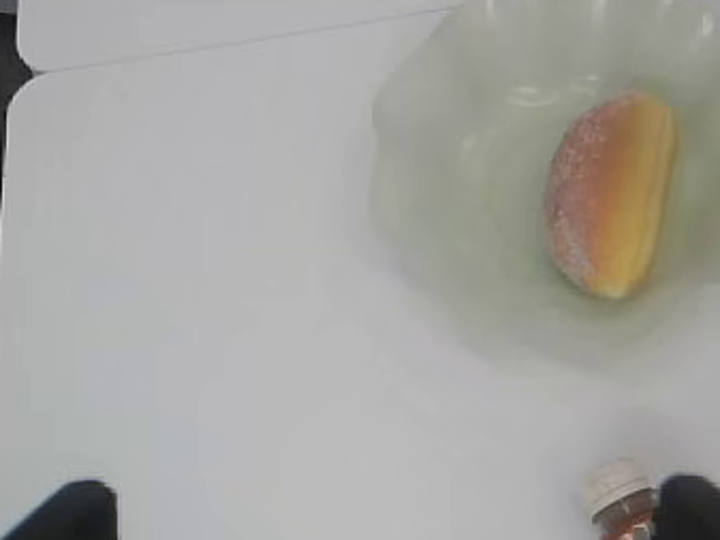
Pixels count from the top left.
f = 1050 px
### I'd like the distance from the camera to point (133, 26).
about 69.7 cm

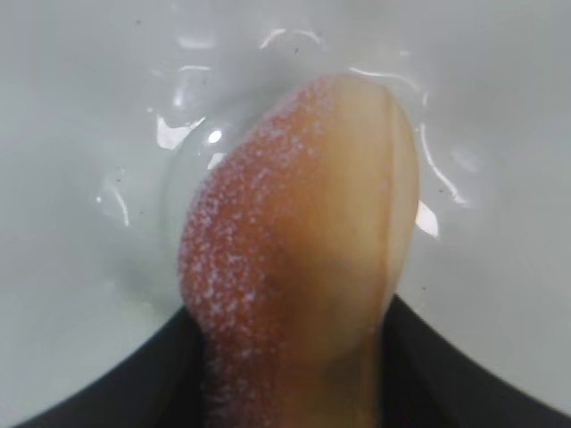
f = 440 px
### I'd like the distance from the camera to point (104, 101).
about 14.2 cm

